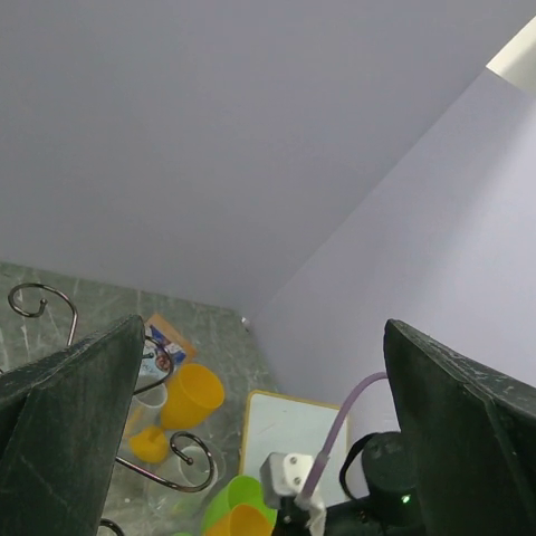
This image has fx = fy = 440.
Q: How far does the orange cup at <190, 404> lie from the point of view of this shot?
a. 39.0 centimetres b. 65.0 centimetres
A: b.
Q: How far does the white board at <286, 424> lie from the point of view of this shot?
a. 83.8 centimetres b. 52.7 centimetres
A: a.
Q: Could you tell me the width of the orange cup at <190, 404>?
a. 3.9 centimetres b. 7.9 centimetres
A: b.
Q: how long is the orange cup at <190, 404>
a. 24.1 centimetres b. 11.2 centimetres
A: b.
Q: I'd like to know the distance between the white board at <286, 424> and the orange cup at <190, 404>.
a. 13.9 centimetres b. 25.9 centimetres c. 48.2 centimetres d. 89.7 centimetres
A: b.
